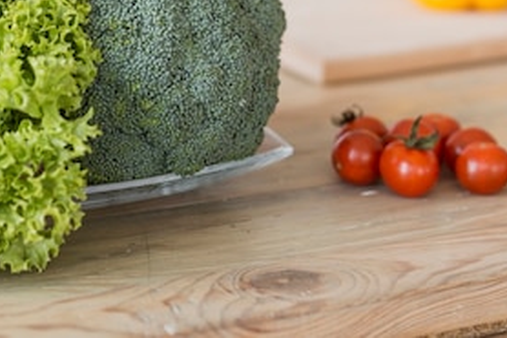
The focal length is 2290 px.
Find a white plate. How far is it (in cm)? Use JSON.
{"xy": [188, 181], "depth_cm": 116.1}
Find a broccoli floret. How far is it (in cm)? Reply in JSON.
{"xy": [175, 53], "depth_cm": 111.7}
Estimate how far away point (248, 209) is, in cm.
117.6
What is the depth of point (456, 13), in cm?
160.5
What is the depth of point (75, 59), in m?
1.09
